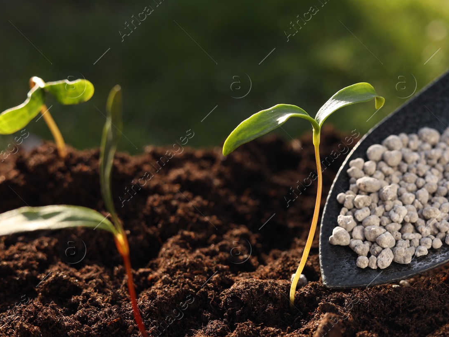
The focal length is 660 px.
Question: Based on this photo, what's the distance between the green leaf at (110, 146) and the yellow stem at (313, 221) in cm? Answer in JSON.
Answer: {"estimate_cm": 6.4}

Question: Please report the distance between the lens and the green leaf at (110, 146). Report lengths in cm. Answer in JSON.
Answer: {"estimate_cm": 15.6}

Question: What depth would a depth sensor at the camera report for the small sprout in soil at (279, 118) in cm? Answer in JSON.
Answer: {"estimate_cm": 17.6}

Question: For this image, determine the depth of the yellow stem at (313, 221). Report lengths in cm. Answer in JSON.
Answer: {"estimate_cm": 19.4}

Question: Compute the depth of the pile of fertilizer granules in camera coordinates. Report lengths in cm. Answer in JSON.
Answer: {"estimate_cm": 22.1}

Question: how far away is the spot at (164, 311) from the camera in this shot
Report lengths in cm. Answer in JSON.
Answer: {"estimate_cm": 20.0}

